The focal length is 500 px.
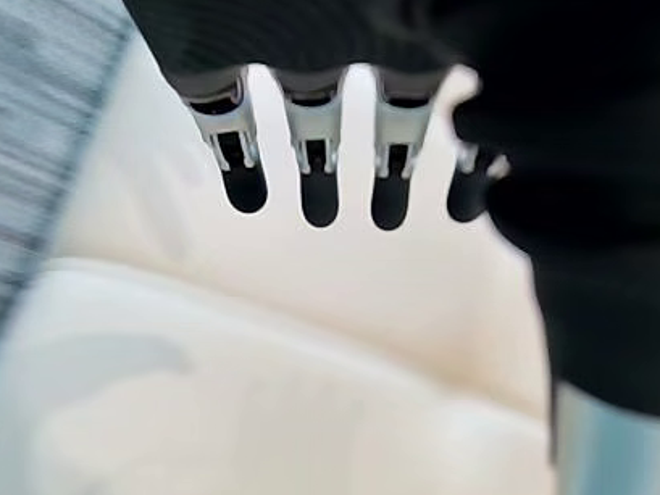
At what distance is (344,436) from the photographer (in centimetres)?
31.0

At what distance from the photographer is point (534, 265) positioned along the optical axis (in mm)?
59

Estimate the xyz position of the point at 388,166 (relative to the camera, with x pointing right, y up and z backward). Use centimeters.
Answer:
(1.9, 2.6, -16.8)

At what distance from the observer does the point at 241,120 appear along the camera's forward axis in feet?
0.481

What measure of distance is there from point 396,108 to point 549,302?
0.091 meters

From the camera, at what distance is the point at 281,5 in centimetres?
7.5

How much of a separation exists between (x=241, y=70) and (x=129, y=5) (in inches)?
1.48

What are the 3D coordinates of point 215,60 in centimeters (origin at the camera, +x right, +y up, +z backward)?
(-1.9, 3.1, -9.2)

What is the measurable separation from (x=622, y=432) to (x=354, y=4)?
0.064 m

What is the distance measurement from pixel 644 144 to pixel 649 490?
0.042m

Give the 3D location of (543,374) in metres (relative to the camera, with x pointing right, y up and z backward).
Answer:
(0.182, -0.109, -0.407)

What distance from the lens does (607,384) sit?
2.16 inches

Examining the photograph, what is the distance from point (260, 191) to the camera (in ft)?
0.603

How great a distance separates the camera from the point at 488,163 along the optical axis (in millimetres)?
129

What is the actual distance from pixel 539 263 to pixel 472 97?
2.2cm

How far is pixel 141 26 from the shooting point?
0.088m

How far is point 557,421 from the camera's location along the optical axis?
0.063 meters

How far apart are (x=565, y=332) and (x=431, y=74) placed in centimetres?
6.0
